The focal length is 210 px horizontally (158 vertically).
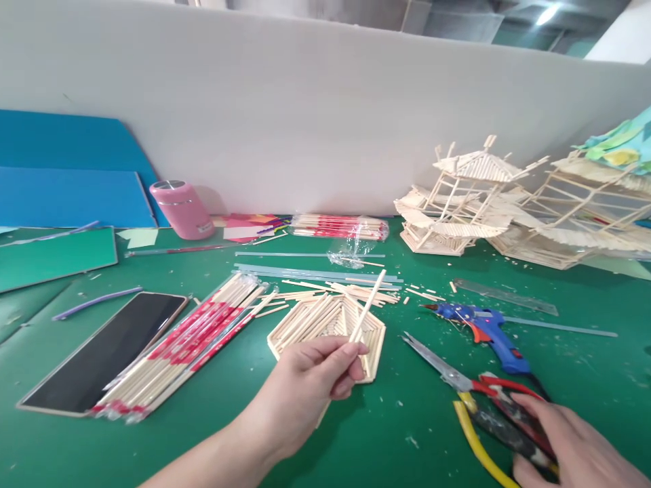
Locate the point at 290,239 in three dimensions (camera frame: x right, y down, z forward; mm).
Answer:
(-75, -14, 463)

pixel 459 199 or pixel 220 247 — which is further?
pixel 459 199

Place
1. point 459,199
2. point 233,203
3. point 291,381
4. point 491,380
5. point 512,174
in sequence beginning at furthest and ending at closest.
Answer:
point 233,203 > point 459,199 > point 512,174 > point 491,380 > point 291,381

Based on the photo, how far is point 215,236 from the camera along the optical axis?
0.46 metres

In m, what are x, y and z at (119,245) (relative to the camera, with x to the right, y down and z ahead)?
(-0.398, 0.004, 0.417)

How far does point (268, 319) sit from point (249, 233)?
0.818 feet

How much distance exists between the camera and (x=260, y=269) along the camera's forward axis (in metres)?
0.39

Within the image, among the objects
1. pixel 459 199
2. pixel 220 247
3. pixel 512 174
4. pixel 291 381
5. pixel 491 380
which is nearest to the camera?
pixel 291 381

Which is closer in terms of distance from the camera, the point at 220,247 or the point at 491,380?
the point at 491,380

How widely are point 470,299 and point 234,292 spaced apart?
398mm

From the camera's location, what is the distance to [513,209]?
0.43 metres

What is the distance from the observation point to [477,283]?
1.327ft

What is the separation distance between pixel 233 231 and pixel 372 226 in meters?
0.31

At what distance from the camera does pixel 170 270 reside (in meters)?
0.38

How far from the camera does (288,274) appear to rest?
386 millimetres

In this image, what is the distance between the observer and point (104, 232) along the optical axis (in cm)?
44.4

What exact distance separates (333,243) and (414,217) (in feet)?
0.58

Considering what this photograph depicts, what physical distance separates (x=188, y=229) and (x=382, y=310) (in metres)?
0.41

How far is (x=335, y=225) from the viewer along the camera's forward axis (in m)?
0.49

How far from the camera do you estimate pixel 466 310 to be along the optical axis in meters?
0.32

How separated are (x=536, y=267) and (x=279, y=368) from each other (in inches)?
22.83

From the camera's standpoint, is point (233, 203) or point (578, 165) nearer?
point (578, 165)

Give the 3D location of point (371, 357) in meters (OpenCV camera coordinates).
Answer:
(0.057, 0.189, 0.268)
